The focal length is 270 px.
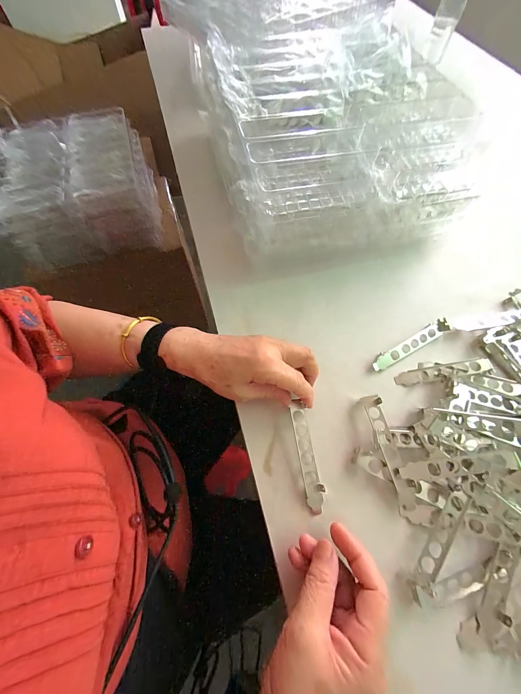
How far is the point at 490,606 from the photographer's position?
0.244 meters

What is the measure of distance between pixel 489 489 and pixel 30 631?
37.9 centimetres

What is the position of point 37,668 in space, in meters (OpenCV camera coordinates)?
(-0.121, 0.174, 0.146)

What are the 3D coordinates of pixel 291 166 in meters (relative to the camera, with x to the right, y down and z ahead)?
(0.040, -0.231, 0.343)

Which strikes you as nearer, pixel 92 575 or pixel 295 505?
pixel 92 575

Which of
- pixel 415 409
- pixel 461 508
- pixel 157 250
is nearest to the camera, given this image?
pixel 461 508

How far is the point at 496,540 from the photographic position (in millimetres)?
262

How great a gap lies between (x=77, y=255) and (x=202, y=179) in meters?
0.381

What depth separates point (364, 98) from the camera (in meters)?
0.406

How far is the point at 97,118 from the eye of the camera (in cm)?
72.5

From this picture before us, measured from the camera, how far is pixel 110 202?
0.617 metres

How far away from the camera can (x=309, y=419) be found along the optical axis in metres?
0.321

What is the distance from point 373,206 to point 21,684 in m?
0.480

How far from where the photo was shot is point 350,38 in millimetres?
466

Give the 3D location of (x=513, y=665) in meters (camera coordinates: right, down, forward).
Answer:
(0.214, 0.269, 0.227)

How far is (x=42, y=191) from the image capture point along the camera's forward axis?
0.607 metres

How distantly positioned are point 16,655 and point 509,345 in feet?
1.735

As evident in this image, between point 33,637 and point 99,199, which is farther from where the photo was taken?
point 99,199

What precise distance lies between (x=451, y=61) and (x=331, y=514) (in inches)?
45.08

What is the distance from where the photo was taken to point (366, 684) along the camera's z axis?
17.9cm

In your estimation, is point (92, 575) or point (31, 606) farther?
point (92, 575)

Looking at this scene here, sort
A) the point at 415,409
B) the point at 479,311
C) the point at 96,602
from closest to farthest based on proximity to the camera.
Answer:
1. the point at 96,602
2. the point at 415,409
3. the point at 479,311

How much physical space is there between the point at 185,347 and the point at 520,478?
0.384 m
